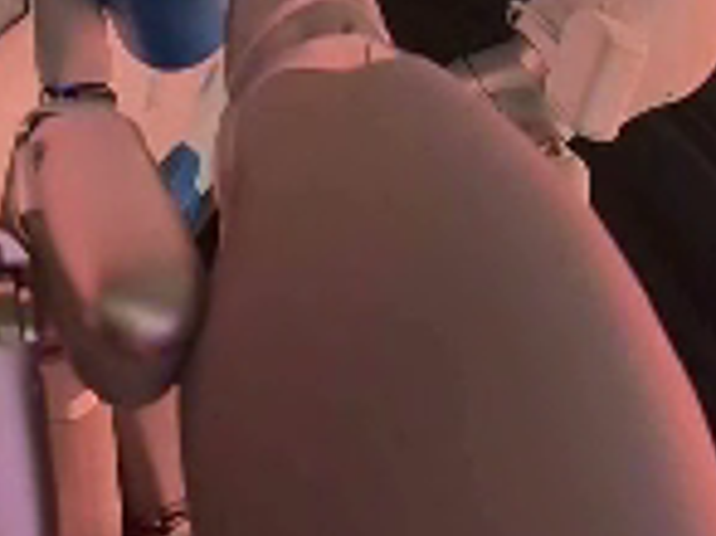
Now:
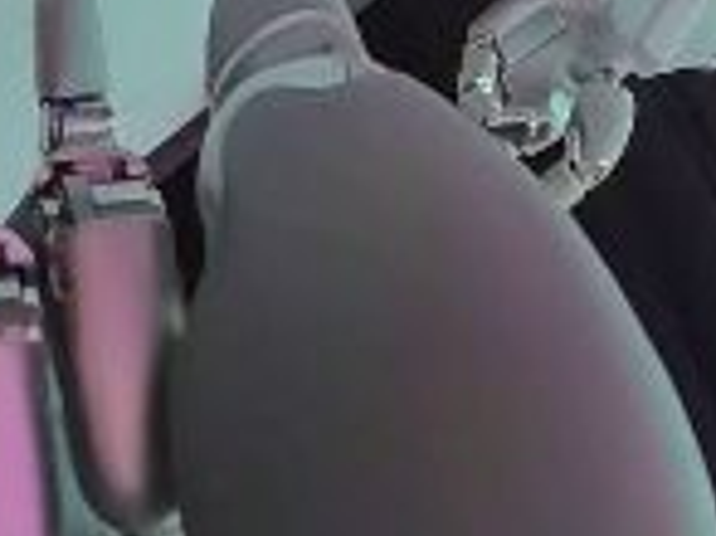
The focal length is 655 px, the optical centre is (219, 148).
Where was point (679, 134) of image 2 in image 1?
hidden
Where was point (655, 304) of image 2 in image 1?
[652, 274]
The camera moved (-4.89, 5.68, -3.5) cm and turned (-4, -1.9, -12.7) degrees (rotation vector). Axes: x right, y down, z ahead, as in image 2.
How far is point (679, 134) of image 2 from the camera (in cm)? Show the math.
In image 1: hidden, so can't triangulate
Depth by eye: about 140.0 cm
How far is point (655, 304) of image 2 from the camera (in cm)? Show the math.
In image 1: (652, 274)
Lens distortion: too large to triangulate
Depth by eye: about 117.4 cm
